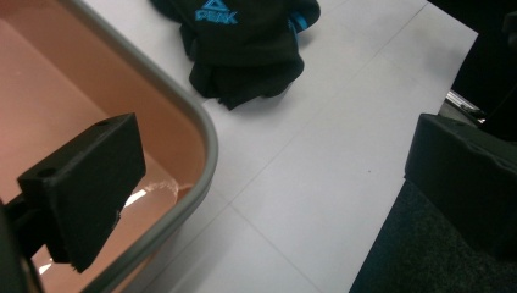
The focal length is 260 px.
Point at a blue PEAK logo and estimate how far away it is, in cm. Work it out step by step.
Pixel: (213, 12)
Edges: (195, 12), (237, 12)
Size in pixels = 237 - 195 = 42 px
Actual size ≈ 3.5 cm
Depth = focal length × actual size / size in pixels = 260 × 3.5 / 42 = 21.7 cm
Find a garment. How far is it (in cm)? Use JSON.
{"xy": [239, 33], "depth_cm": 22.0}
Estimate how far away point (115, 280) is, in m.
0.087
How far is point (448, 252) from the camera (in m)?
0.219
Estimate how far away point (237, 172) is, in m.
0.211
